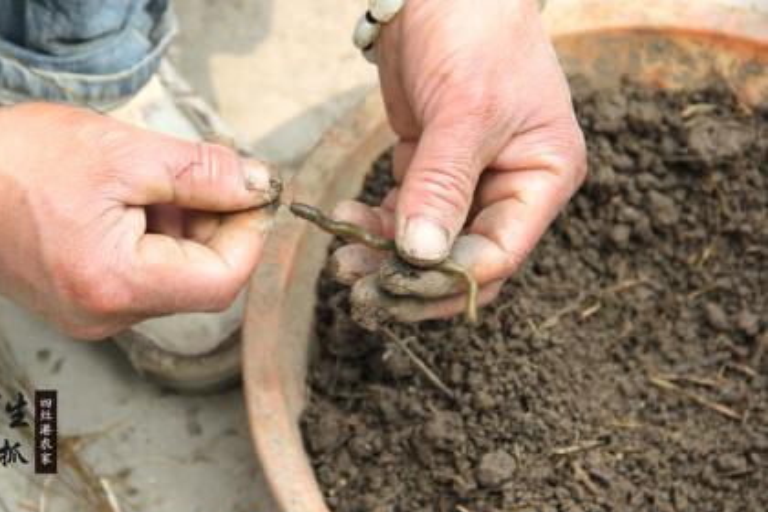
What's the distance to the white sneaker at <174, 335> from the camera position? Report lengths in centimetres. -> 94.2 cm.
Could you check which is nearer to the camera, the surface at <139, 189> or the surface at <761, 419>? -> The surface at <139, 189>.
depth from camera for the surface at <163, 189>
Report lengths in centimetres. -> 70.4 cm.
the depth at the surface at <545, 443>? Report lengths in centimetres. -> 83.9 cm.
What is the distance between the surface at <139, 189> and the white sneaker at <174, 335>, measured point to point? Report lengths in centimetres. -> 25.0 cm.
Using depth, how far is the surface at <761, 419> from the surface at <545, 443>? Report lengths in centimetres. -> 11.4 cm.
